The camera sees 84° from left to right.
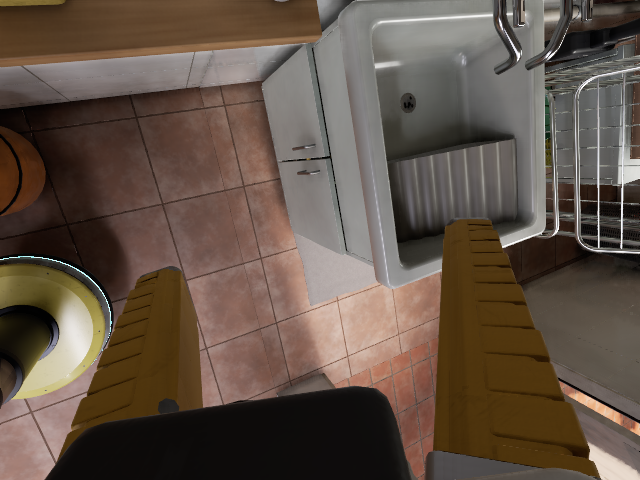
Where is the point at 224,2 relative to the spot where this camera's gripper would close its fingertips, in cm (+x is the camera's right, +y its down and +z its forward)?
(-7.8, -21.3, 12.6)

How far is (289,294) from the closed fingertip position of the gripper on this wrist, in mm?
1588

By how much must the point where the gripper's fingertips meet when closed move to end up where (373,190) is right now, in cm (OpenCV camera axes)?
(13.0, -13.2, 67.2)

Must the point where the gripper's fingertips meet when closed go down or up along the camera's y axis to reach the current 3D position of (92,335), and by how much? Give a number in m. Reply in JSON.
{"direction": "down", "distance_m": 0.305}

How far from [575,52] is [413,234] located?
899mm

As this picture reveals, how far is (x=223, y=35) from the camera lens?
0.982 feet

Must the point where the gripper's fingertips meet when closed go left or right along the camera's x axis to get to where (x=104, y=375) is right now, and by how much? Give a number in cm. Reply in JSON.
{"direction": "left", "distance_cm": 5.5}

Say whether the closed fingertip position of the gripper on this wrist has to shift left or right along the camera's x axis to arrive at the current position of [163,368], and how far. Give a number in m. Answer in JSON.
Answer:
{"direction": "left", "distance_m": 0.040}

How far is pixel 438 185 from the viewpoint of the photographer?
1.054 m

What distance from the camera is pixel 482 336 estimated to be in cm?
8.2

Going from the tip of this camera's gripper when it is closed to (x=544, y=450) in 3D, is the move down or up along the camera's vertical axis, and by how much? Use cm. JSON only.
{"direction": "down", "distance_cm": 2.0}

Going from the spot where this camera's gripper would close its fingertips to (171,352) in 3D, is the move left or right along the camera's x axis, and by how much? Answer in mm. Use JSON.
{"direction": "left", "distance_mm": 41}

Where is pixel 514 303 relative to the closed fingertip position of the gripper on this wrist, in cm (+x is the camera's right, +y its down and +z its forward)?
(5.4, 0.3, -7.6)

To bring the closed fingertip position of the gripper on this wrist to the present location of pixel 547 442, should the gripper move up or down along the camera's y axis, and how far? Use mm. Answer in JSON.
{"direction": "down", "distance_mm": 19}

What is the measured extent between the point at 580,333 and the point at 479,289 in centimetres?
220.1

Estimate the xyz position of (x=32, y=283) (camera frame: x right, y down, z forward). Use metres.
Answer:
(-0.885, 0.134, 1.085)

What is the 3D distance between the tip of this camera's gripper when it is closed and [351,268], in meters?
1.685

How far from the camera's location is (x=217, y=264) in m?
1.565

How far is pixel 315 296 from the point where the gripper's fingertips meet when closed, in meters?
1.638

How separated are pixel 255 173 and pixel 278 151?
16.6cm
